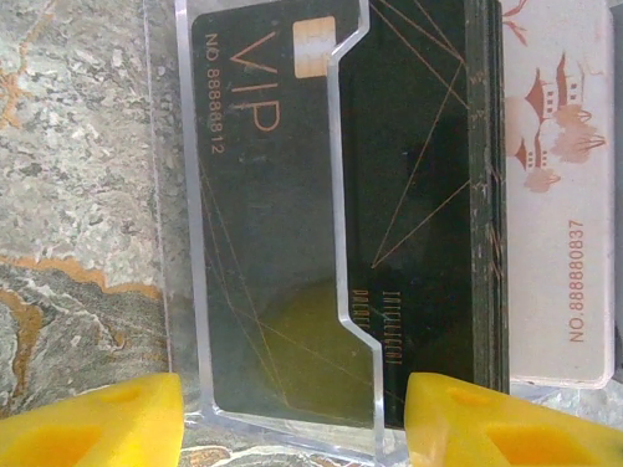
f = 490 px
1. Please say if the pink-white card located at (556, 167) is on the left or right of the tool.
Right.
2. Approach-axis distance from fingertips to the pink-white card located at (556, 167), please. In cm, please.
3.3 centimetres.
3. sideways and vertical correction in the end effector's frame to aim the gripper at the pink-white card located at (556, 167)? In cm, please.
5.8 centimetres right, 3.6 centimetres up.
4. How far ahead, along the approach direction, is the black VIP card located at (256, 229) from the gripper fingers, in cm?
2.4 centimetres.
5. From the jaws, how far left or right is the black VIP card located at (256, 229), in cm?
0.8 centimetres left.
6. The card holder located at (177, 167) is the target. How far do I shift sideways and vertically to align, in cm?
2.7 centimetres left, 3.4 centimetres up.
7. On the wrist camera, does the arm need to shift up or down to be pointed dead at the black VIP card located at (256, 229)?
Up.
